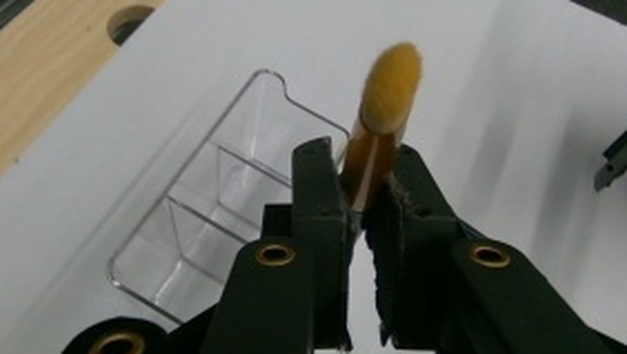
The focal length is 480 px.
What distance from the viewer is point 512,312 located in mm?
61

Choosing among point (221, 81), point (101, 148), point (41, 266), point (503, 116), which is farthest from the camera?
point (503, 116)

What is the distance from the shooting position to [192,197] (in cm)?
25.1

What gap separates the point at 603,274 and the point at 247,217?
0.258 meters

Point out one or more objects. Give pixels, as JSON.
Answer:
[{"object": "organizer", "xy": [216, 203]}]

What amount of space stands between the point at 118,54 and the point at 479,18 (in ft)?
1.037

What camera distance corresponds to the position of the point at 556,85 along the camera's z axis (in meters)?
0.420

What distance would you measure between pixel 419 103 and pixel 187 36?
0.192m

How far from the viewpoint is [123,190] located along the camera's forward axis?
315 millimetres

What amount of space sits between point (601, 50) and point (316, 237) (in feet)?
1.562

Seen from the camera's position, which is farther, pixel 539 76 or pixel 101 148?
pixel 539 76

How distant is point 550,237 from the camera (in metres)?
0.356

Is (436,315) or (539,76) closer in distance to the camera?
(436,315)

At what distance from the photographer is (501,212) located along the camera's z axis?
1.171ft

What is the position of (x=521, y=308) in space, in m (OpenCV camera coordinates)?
(0.026, 0.016, 0.062)

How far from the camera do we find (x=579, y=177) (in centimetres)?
38.4

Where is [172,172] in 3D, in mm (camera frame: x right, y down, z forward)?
(-96, -3, 327)

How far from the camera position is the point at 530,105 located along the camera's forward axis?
40.5 centimetres
